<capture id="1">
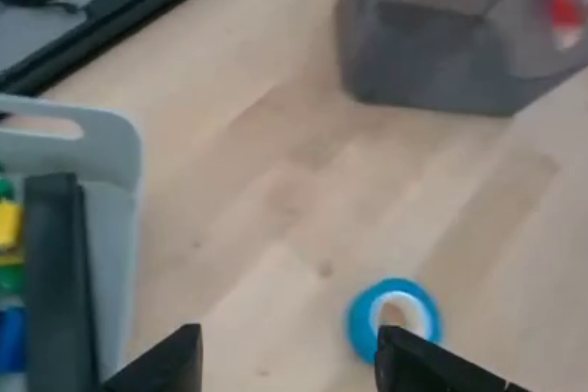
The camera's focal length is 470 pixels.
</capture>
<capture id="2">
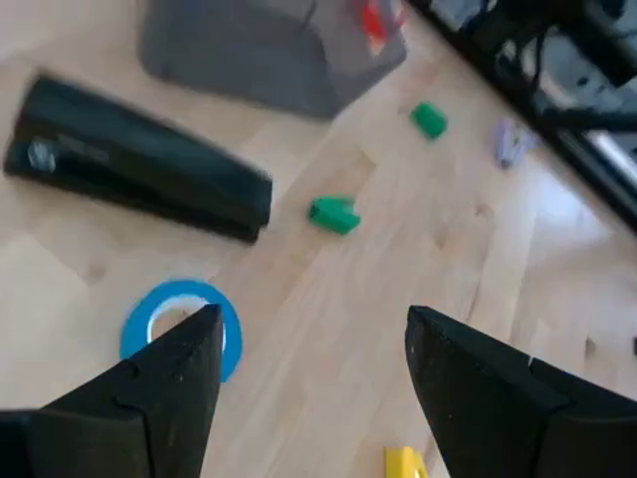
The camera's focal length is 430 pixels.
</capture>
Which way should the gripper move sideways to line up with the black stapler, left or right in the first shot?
Left.
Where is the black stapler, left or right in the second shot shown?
Left.
